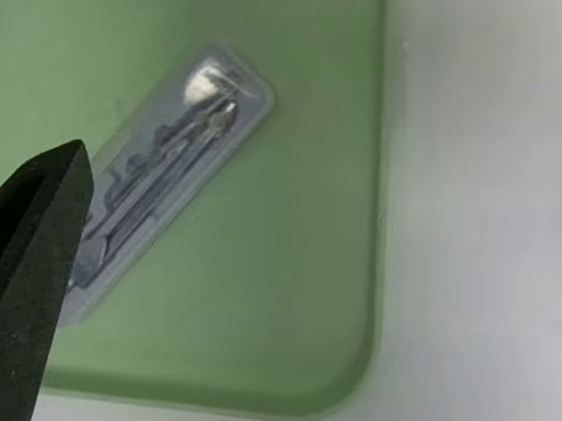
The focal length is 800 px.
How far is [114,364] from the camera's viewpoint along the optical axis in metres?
0.325

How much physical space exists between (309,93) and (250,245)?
6.1cm

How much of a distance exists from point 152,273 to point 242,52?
0.304 ft

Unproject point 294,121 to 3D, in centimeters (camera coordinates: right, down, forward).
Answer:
(0.5, -3.3, 29.7)

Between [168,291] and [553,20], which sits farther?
[168,291]

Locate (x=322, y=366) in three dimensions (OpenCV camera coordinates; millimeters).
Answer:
(16, 59, 302)

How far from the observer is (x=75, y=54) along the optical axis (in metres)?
0.319

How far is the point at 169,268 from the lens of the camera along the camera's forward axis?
1.034ft

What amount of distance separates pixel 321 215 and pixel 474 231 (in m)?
0.056

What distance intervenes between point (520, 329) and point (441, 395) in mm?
38

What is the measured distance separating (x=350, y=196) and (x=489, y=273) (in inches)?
2.26

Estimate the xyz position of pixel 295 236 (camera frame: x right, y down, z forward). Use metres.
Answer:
(0.006, 0.010, 0.300)

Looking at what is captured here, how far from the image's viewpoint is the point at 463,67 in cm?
28.2

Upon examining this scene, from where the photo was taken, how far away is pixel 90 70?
1.041 ft

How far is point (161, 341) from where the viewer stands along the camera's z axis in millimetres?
319

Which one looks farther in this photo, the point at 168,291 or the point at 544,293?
the point at 168,291

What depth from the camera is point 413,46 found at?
28.6 centimetres

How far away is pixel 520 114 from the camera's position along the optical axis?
27.7cm

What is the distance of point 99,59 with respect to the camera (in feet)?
1.037

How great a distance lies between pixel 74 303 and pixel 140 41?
0.104 m

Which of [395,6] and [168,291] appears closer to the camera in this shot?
[395,6]
